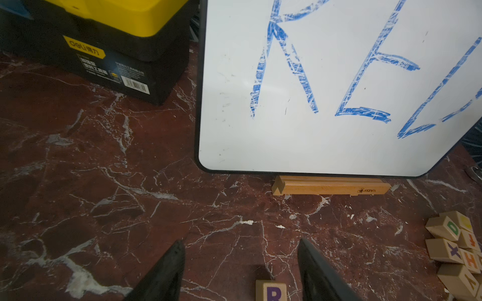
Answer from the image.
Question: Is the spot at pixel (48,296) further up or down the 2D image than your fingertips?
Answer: down

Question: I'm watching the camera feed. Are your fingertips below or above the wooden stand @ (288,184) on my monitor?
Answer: below

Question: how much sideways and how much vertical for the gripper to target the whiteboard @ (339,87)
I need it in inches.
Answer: right: 4.3; up: 2.4

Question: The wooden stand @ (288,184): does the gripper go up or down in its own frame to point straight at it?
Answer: down

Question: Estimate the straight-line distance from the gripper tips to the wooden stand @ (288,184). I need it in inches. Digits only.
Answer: 5.9

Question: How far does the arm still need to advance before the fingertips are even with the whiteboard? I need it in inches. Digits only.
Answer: 5.3

